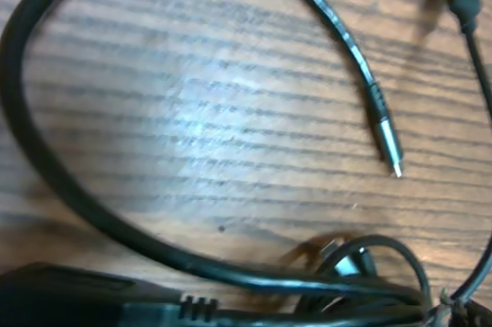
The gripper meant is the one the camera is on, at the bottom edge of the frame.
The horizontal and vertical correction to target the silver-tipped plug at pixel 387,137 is 0.041m right and 0.021m up.
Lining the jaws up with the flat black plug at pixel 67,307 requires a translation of 0.046m left and 0.019m up.
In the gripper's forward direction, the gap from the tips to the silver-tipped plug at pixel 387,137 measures 0.084m.
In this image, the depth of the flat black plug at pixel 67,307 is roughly 0.072m.
